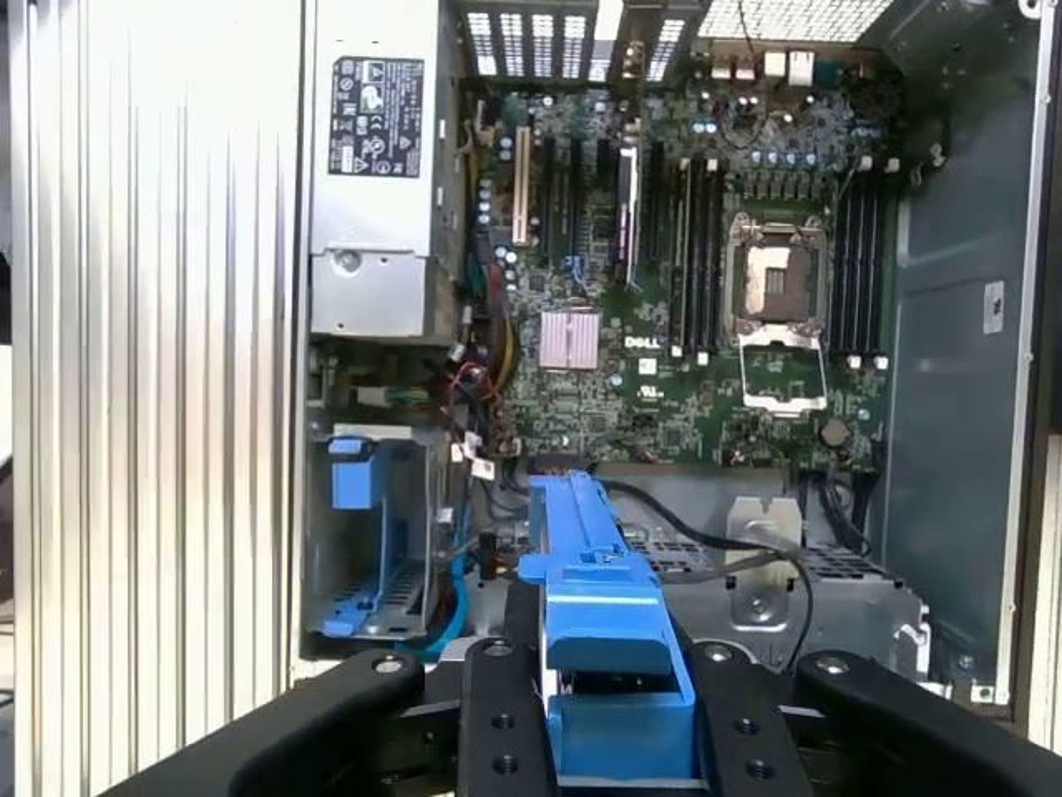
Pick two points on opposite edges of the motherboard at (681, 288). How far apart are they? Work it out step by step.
Real size ~ 29.5 cm
Edge pixels: (674, 461), (690, 77)
Size in pixels = sqrt((690 - 674)**2 + (461 - 77)**2) = 384 px
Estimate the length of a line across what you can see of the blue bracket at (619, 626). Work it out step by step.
Real size ~ 2.0 cm
Edge pixels: (547, 640), (669, 617)
Size in pixels = sqrt((669 - 547)**2 + (640 - 617)**2) = 124 px
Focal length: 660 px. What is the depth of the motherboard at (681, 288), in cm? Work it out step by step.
Distance from the camera = focal length * real size / size in pixels = 660 * 29.5 / 384 = 50.7 cm
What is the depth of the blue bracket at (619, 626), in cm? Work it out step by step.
Distance from the camera = focal length * real size / size in pixels = 660 * 2.0 / 124 = 10.6 cm
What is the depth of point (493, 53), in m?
0.457
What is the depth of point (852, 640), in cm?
42.9
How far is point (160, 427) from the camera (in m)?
0.541
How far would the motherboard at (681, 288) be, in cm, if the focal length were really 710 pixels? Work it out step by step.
Distance from the camera = focal length * real size / size in pixels = 710 * 29.5 / 384 = 54.5 cm
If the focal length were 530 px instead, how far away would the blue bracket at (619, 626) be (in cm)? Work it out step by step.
Distance from the camera = focal length * real size / size in pixels = 530 * 2.0 / 124 = 8.5 cm
